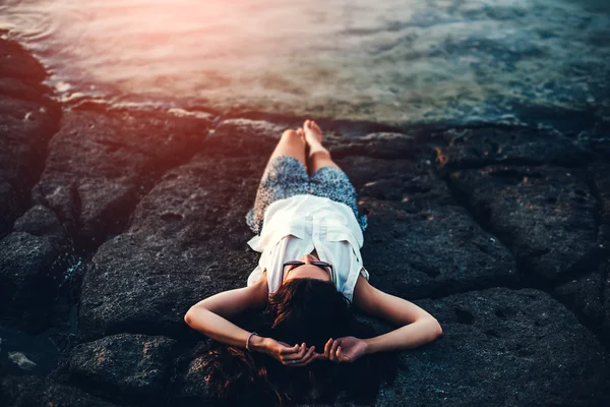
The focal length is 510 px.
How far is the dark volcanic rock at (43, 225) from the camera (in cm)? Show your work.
Edges: (14, 223), (66, 236)
Physical span ~ 36.8 cm
Apparent span = sqrt((66 - 14)**2 + (236 - 223)**2) = 54 px
Distance from the camera = focal length * physical span / apparent span = 510 * 36.8 / 54 = 347.6 cm
